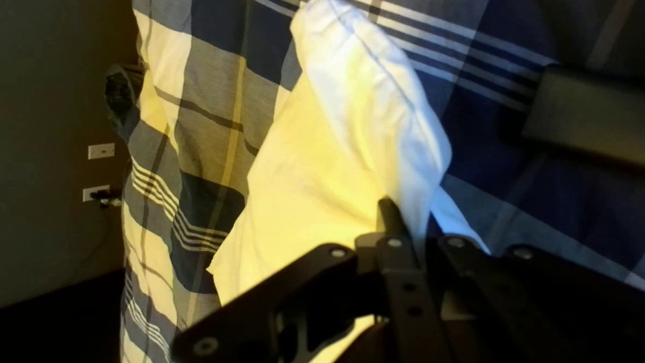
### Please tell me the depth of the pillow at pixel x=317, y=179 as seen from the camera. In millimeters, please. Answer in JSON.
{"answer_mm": 197}

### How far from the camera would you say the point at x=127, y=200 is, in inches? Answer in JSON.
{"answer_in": 25.1}

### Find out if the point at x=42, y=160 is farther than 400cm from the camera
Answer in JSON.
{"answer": false}

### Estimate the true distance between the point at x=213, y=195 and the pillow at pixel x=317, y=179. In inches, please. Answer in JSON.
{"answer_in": 12.7}

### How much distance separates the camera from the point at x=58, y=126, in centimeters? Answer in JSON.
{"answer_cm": 163.1}

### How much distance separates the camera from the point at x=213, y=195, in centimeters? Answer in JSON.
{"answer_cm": 49.2}

